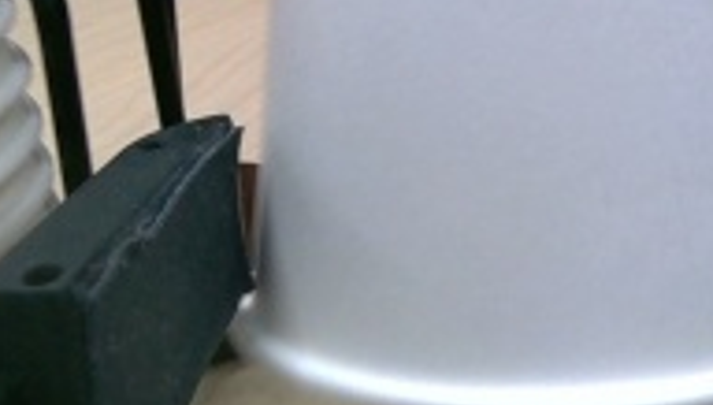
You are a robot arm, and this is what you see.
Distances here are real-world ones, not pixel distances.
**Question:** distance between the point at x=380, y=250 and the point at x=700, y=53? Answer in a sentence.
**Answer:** It comes to 37 millimetres.

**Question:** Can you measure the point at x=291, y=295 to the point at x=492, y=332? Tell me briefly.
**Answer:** Just about 21 millimetres.

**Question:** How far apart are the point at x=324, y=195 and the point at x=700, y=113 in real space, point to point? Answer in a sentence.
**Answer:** It comes to 41 millimetres.

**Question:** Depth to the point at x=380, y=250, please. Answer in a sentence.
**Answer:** It's about 79 millimetres away.

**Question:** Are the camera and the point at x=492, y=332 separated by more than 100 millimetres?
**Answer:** no

